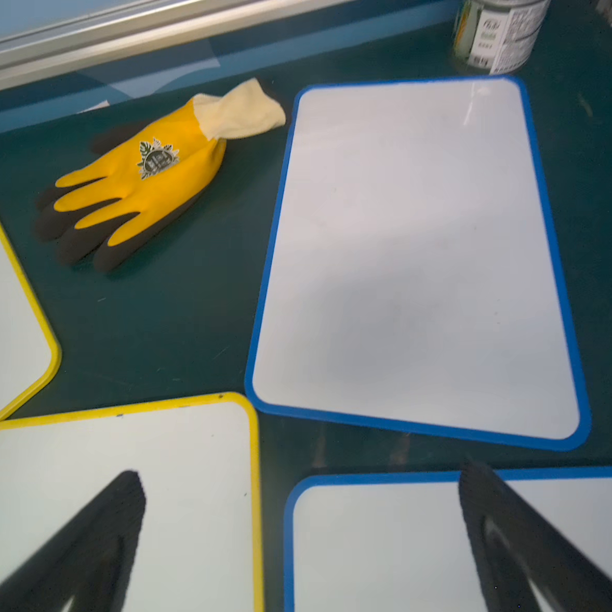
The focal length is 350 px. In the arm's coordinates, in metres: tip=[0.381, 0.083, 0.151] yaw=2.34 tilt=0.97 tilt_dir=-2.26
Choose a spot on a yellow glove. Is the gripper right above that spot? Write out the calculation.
Yellow glove: at (122, 198)
Going straight down, the gripper lands at: (328, 499)
Error right in the picture ≈ -0.178 m
Error up in the picture ≈ 0.223 m
Picture right, in the arm's axes = (cos(yaw), sin(yaw)) = (cos(2.34), sin(2.34)) = (-0.696, 0.718)
Picture up, in the arm's axes = (-sin(yaw), cos(yaw)) = (-0.718, -0.696)
Move = error right × picture right + error up × picture up = -0.178 × (-0.696, 0.718) + 0.223 × (-0.718, -0.696) = (-0.036, -0.283) m
Goal = tip + move = (0.381, 0.083) + (-0.036, -0.283) = (0.345, -0.200) m
Distance to move = √((-0.036)² + (-0.283)²) = 0.285 m
Lined up (within 0.02 m)? 0.285 ≥ 0.02, so no
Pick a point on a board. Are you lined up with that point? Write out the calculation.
Board: at (42, 464)
Going straight down, the gripper lands at: (328, 499)
Error right in the picture ≈ -0.206 m
Error up in the picture ≈ 0.017 m
Picture right, in the arm's axes = (cos(yaw), sin(yaw)) = (cos(2.34), sin(2.34)) = (-0.696, 0.718)
Picture up, in the arm's axes = (-sin(yaw), cos(yaw)) = (-0.718, -0.696)
Move = error right × picture right + error up × picture up = -0.206 × (-0.696, 0.718) + 0.017 × (-0.718, -0.696) = (0.131, -0.160) m
Goal = tip + move = (0.381, 0.083) + (0.131, -0.160) = (0.512, -0.077) m
Distance to move = √(0.131² + (-0.160)²) = 0.207 m
Lined up (within 0.02 m)? 0.207 ≥ 0.02, so no
